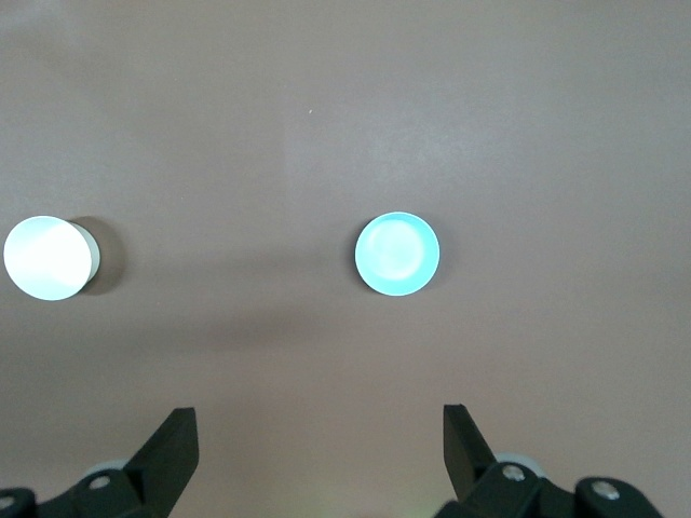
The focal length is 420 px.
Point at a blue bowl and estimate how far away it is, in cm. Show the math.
Position in the image: (397, 253)
Edges: (354, 254), (439, 254)
Size in the image = 439 - 354 = 85 px
True size ≈ 12.3 cm
Distance = focal length * true size / size in the image = 420 * 12.3 / 85 = 60.8 cm
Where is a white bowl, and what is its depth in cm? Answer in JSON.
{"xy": [48, 259], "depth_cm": 59.7}
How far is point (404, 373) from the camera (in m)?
0.666
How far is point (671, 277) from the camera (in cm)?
64.4
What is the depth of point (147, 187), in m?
0.612
